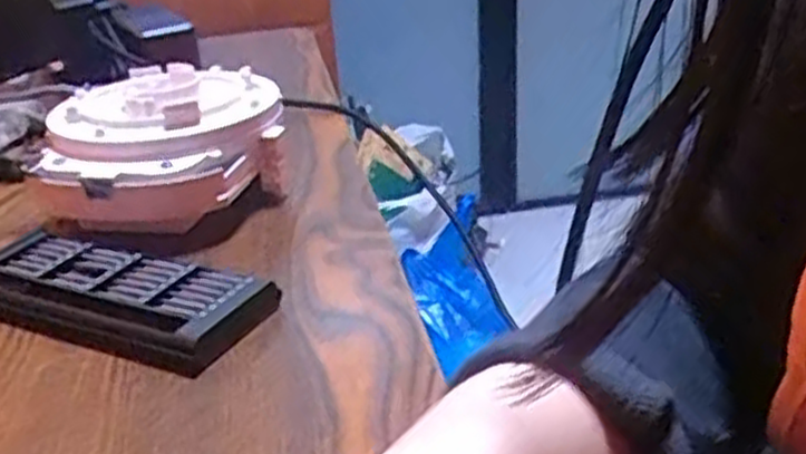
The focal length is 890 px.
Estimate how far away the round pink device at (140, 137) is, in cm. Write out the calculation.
Edges: (28, 170), (284, 170)
Real size ≈ 15.3 cm
Size in pixels = 284 − 28 = 256 px
Distance = focal length × real size ÷ size in pixels = 890 × 15.3 ÷ 256 = 53.2 cm
